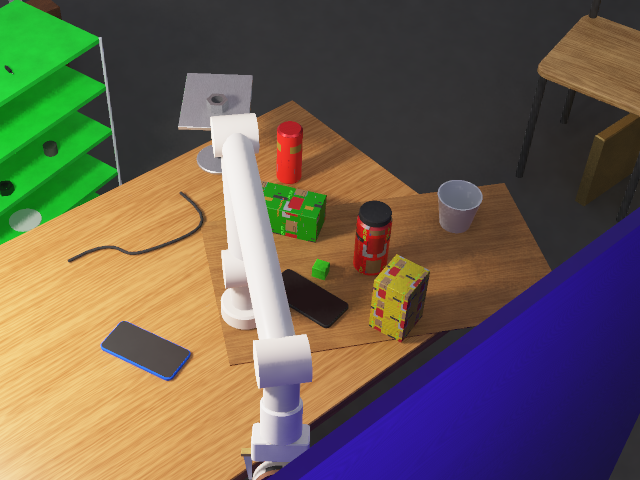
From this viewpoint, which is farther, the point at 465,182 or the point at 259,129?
the point at 259,129

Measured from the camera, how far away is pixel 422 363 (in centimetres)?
287.3

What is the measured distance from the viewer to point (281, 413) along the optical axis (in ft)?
4.579

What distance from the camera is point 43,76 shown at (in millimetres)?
2480

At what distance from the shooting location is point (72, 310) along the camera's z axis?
1820 millimetres

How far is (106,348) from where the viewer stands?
1.750 metres

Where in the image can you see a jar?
(372,237)

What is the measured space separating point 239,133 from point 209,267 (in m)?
0.365

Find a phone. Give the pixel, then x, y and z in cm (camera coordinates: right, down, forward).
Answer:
(145, 350), at (-31.1, 19.7, 175.1)

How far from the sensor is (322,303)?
1842 millimetres

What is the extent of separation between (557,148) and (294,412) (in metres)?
2.442

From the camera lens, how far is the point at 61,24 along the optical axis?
263.6 cm

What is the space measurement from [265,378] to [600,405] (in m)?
0.610

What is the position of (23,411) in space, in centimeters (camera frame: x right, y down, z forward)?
(-50.0, 28.9, 166.0)

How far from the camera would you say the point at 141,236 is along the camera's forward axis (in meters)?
1.962

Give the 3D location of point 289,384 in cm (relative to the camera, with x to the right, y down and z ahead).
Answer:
(-4.3, 20.2, 137.7)

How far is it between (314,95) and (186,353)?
215.7 cm

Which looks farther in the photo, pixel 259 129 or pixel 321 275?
pixel 259 129

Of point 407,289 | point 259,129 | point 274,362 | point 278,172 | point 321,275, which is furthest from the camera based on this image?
point 259,129
